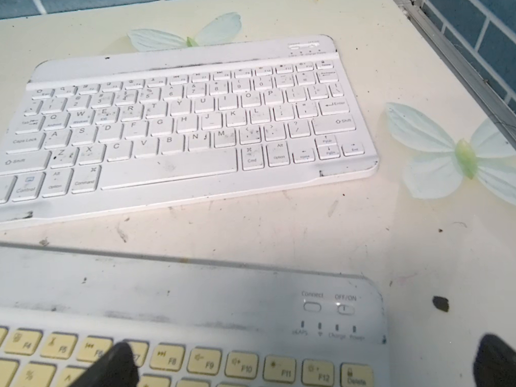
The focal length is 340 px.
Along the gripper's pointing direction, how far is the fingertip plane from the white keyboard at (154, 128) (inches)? About 6.4in along the axis.
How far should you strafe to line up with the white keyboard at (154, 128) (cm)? 10.2cm left, roughly.
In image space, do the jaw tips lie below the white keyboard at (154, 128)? Yes.
